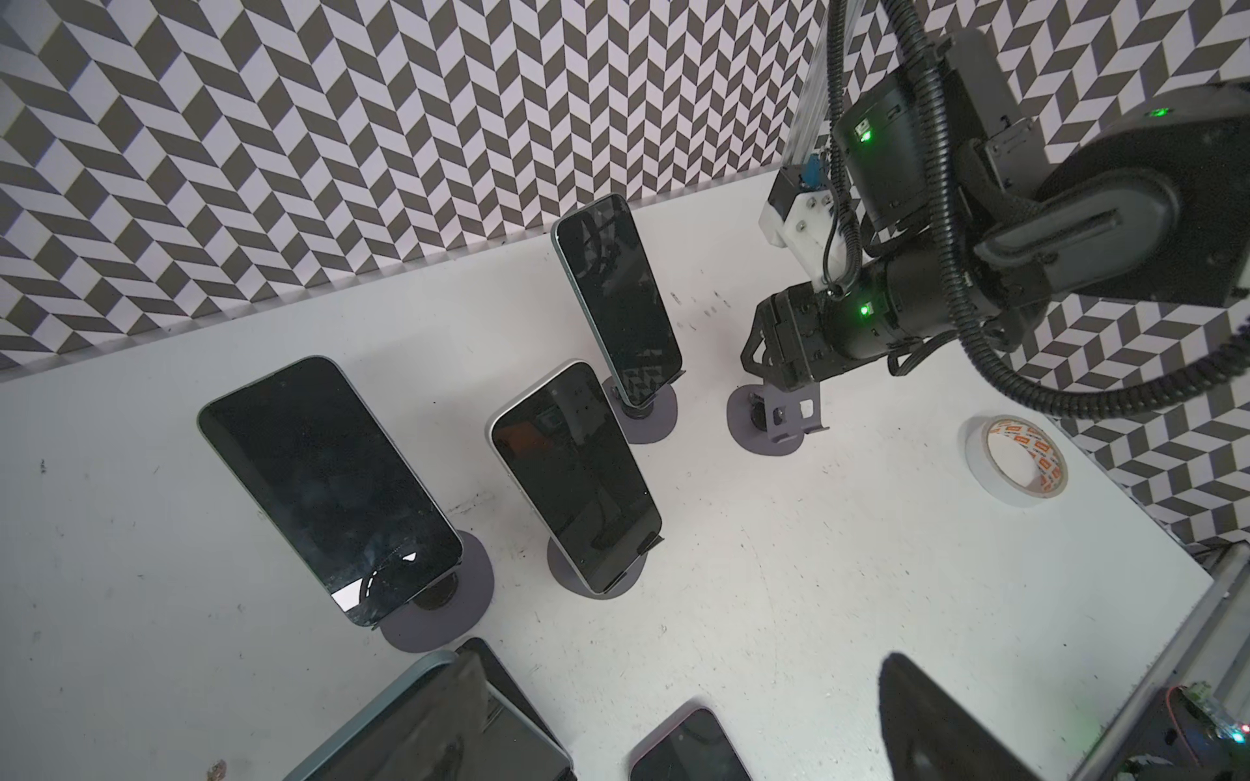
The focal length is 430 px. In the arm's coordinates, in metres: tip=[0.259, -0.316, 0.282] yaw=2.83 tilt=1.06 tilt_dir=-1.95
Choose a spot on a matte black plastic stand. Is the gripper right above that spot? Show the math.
Matte black plastic stand: at (444, 611)
Spot straight below the gripper: (625, 724)
Error right in the picture ≈ -0.141 m
Error up in the picture ≈ 0.068 m
Picture right, in the arm's axes = (cos(yaw), sin(yaw)) = (cos(2.83), sin(2.83)) = (-0.952, 0.307)
Picture up, in the arm's axes = (-sin(yaw), cos(yaw)) = (-0.307, -0.952)
Move = error right * picture right + error up * picture up = -0.141 * (-0.952, 0.307) + 0.068 * (-0.307, -0.952) = (0.113, -0.108) m
New position = tip + move = (0.259, -0.316) + (0.113, -0.108) = (0.372, -0.424) m
Distance to move = sqrt(0.113^2 + (-0.108)^2) = 0.156 m
Lined up (within 0.02 m)? 0.156 >= 0.02, so no
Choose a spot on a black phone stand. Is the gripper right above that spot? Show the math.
Black phone stand: at (648, 424)
Spot straight below the gripper: (625, 724)
Error right in the picture ≈ 0.013 m
Error up in the picture ≈ 0.238 m
Picture right, in the arm's axes = (cos(yaw), sin(yaw)) = (cos(2.83), sin(2.83)) = (-0.952, 0.307)
Picture up, in the arm's axes = (-sin(yaw), cos(yaw)) = (-0.307, -0.952)
Move = error right * picture right + error up * picture up = 0.013 * (-0.952, 0.307) + 0.238 * (-0.307, -0.952) = (-0.085, -0.223) m
New position = tip + move = (0.259, -0.316) + (-0.085, -0.223) = (0.174, -0.539) m
Distance to move = sqrt((-0.085)^2 + (-0.223)^2) = 0.239 m
Lined up (within 0.02 m)? 0.239 >= 0.02, so no
